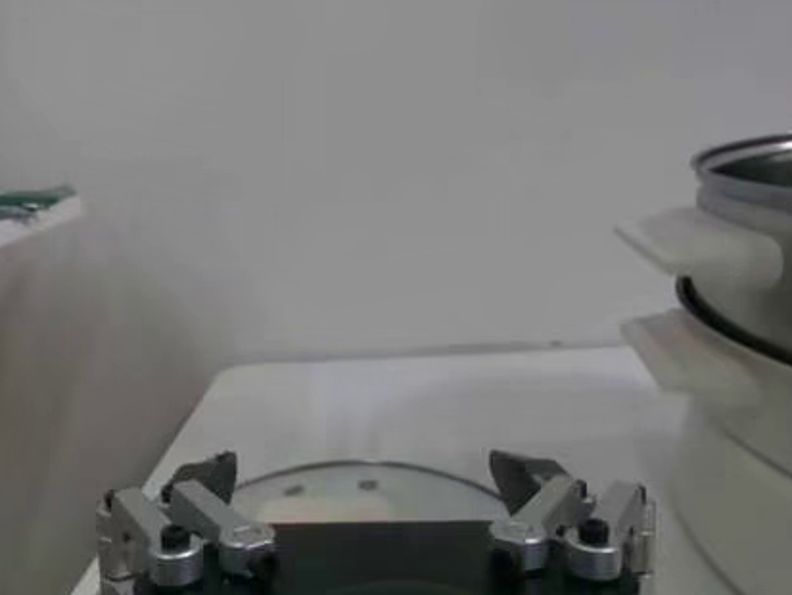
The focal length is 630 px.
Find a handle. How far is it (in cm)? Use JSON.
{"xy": [702, 248], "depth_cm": 27.6}
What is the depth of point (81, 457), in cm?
78.5
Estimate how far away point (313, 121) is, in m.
0.62
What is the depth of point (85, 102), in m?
0.64
